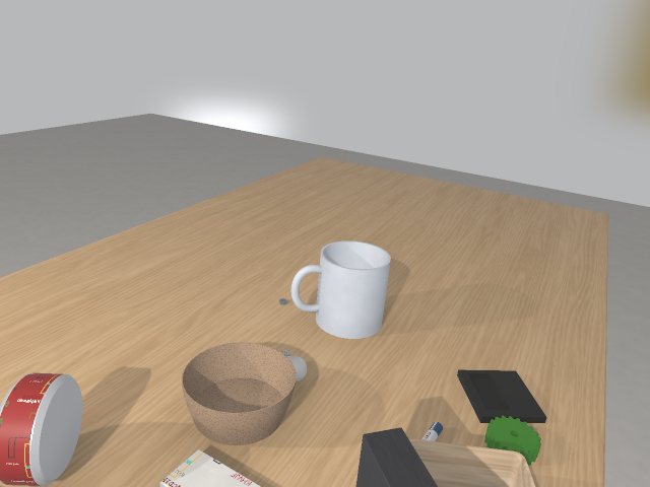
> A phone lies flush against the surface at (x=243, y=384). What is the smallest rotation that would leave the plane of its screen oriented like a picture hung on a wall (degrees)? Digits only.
90
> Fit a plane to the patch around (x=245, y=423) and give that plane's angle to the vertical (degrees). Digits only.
10
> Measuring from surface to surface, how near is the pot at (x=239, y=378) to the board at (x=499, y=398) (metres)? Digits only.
0.192
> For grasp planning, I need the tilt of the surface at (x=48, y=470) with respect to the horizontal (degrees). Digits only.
90
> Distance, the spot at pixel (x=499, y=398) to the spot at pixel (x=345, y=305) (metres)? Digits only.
0.200
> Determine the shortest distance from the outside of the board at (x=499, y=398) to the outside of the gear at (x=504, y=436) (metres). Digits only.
0.007
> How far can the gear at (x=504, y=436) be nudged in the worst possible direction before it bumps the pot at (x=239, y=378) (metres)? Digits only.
0.189
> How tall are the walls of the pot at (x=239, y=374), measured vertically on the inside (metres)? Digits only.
0.039
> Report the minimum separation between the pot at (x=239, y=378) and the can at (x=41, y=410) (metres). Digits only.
0.085
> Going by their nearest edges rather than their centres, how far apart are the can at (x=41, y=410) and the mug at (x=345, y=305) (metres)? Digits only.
0.266
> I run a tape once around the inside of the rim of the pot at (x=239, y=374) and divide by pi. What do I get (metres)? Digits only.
0.106
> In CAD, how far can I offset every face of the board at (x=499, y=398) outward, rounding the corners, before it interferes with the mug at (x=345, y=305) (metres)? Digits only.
0.116
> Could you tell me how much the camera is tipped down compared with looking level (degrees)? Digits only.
23
